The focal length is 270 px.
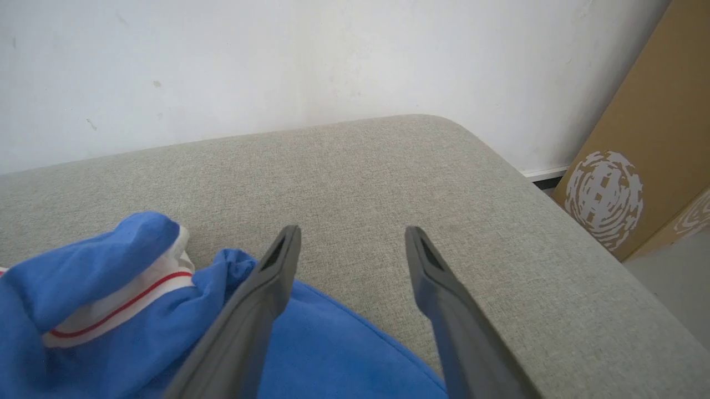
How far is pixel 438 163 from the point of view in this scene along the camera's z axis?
0.307m

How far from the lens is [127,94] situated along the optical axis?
1.313 ft

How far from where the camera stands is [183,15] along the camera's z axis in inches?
13.85

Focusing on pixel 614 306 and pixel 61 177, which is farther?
pixel 61 177

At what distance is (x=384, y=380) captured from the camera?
13.5 cm

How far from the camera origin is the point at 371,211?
24.0 cm

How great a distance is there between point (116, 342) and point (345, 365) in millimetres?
113

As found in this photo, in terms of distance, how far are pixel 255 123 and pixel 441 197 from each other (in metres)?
0.354

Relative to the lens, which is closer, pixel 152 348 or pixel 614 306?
pixel 152 348

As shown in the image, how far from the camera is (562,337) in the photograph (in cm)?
16.9

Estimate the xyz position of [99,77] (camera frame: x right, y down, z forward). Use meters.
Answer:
(-0.360, -0.173, 0.377)

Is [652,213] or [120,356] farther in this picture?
[652,213]

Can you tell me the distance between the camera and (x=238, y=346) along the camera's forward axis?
0.204 ft

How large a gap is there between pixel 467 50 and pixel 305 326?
50.5 centimetres

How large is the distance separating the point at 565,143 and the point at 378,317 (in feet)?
2.489

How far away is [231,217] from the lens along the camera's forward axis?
0.760 feet

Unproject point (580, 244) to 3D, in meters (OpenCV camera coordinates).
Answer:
(0.199, 0.040, 0.232)
